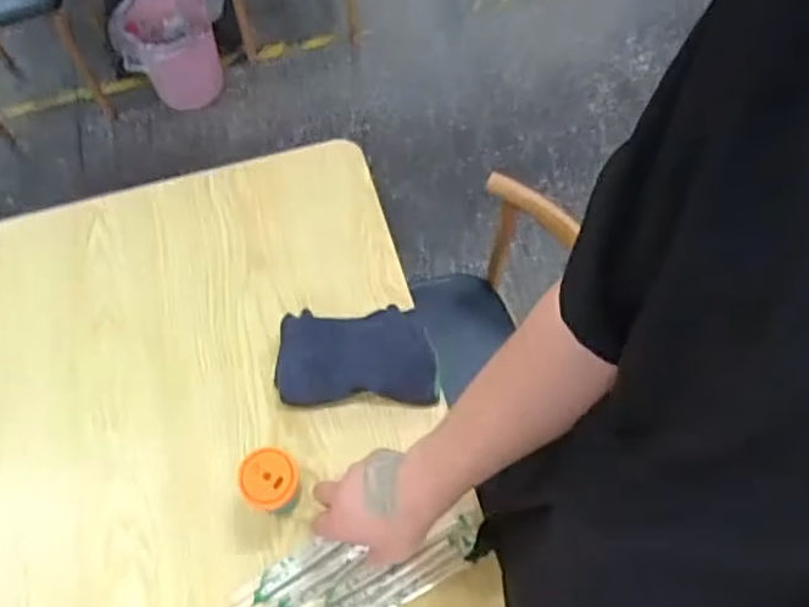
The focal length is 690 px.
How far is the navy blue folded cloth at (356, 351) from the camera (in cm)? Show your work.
Edges: (276, 361), (434, 358)
Real size ≈ 17.7 cm
Apparent size = √((434 - 276)² + (361 - 358)²) = 158 px
Depth = focal length × real size / apparent size = 690 × 17.7 / 158 = 77.3 cm
